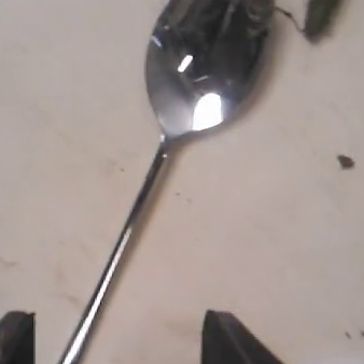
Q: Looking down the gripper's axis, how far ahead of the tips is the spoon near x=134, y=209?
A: roughly 8.6 centimetres
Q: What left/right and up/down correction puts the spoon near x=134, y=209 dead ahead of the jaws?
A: 0.6 centimetres to the right, 0.1 centimetres up
